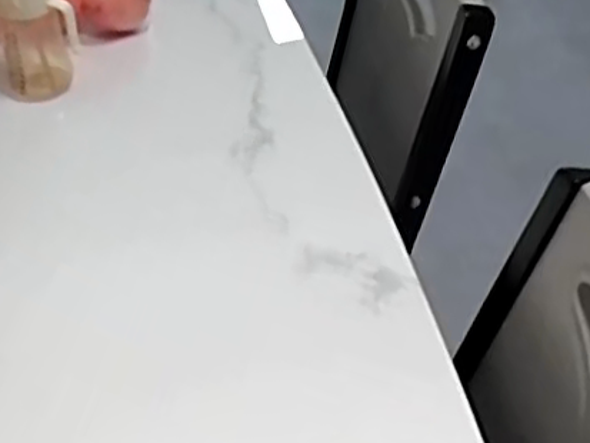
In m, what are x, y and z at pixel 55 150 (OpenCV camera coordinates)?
(-0.276, -0.081, 0.993)

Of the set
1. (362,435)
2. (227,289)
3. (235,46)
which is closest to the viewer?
(362,435)

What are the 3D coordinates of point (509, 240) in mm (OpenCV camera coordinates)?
(480, 43, 1945)

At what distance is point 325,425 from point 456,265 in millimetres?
1263

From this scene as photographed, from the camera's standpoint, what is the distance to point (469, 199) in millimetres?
1966

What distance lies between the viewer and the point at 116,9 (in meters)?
1.057

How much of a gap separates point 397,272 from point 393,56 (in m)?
0.366

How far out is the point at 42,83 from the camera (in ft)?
3.349

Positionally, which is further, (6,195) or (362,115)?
(362,115)

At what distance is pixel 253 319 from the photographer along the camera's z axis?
2.697 feet

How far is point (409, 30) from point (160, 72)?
1.045ft

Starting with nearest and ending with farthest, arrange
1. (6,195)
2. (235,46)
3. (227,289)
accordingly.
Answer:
(227,289) < (6,195) < (235,46)

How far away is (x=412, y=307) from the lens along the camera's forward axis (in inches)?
31.55

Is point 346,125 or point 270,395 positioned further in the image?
point 346,125

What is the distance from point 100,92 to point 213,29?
17.8 centimetres

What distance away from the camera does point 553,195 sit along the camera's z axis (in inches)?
28.03

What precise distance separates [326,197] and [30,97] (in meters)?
0.385

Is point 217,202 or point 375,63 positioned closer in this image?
point 217,202

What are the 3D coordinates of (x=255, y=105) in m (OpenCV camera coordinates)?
(-0.048, -0.138, 1.024)

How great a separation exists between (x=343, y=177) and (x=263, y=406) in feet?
0.874

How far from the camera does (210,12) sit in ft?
3.789

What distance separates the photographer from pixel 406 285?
81.2cm

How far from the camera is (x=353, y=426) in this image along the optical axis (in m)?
0.744
